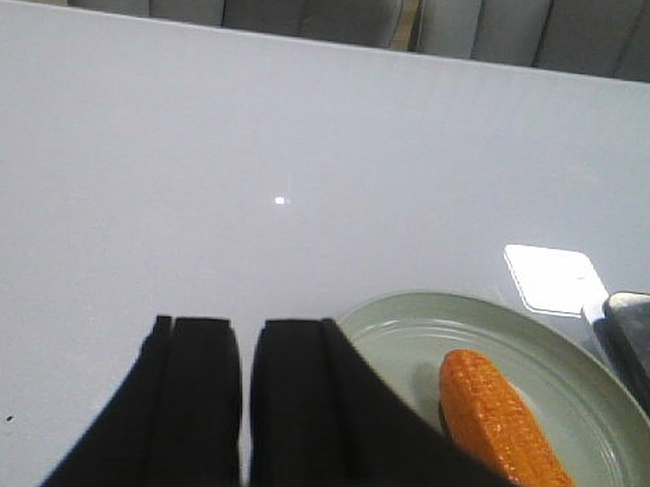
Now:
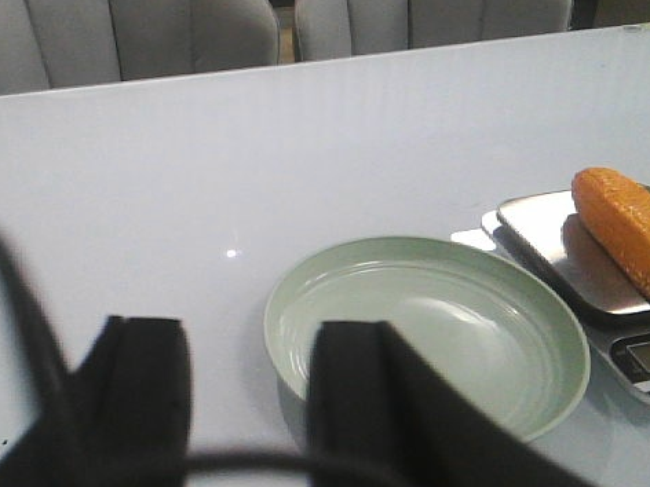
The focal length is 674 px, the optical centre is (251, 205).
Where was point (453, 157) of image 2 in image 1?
[563, 211]
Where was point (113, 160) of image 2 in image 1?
[196, 115]
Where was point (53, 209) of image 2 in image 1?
[121, 155]
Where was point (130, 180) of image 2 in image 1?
[207, 143]
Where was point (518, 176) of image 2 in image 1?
[632, 255]
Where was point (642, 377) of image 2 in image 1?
out of view
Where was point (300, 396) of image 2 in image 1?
hidden
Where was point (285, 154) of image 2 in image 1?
[378, 157]
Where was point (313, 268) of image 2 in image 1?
[381, 310]
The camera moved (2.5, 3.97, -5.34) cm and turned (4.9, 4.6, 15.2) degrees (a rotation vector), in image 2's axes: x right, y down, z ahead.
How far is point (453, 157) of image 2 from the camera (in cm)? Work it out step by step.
Same point in image 1: (563, 211)
Lens distortion: small
Without the rotation = (563, 211) rotated by (-4.9, -4.6, -15.2) degrees = (498, 195)
Parallax in x = 498 − 453 = 45 px
Pixels from centre = 498 − 251 = 247 px
Depth = (focal length × move right − pixels from centre × move ahead) / parallax = (674 × 2.5 − 247 × (-5.34)) / 45 = (1685 − (-1318.98)) / 45 = 3003.98 / 45 = 66.8 cm
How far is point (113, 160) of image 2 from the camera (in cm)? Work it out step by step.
Same point in image 1: (196, 115)
Lens distortion: small
Without the rotation = (196, 115) rotated by (-4.9, -4.6, -15.2) degrees = (128, 197)
Parallax in y = 197 − 160 = 37 px
Pixels from centre = 197 − 205 = -8 px
Depth = (focal length × move down − pixels from centre × move ahead) / parallax = (674 × 3.97 − (-8) × (-5.34)) / 37 = (2675.78 − 42.72) / 37 = 2633.06 / 37 = 71.2 cm
